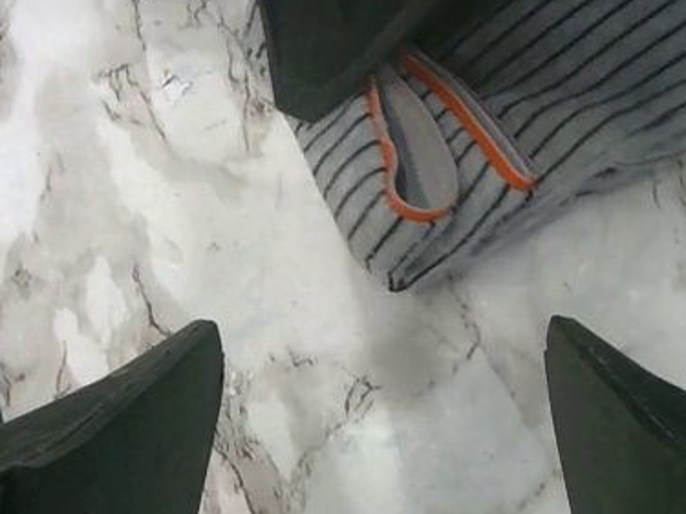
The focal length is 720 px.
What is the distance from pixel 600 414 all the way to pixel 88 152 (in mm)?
183

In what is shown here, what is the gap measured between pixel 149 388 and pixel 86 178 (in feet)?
0.46

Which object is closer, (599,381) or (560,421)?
(599,381)

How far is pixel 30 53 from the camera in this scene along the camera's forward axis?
236mm

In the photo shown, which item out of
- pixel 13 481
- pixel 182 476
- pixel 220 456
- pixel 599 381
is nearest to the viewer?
pixel 13 481

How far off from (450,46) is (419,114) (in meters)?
0.03

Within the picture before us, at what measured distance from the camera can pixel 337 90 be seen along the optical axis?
16.5 cm

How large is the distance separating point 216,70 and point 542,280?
0.370 feet

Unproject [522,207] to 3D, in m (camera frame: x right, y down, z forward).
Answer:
(0.042, -0.011, 0.164)

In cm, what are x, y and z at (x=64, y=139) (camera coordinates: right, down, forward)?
(-8.7, -3.7, 23.3)

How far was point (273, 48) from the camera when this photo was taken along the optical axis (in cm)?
17.0

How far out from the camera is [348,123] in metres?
0.17

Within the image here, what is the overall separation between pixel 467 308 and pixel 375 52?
0.08 m

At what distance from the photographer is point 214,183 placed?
0.715ft

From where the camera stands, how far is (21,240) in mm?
241

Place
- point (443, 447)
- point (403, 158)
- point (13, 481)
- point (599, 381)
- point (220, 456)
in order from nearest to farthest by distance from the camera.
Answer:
point (13, 481), point (599, 381), point (403, 158), point (443, 447), point (220, 456)

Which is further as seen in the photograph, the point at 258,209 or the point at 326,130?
the point at 258,209

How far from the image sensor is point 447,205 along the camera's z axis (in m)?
0.15

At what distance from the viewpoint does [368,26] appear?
14.7 cm

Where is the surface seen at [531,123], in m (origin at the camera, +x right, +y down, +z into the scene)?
(0.044, -0.031, 0.164)

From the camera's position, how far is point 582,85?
0.16 m

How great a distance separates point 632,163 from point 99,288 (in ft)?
0.53
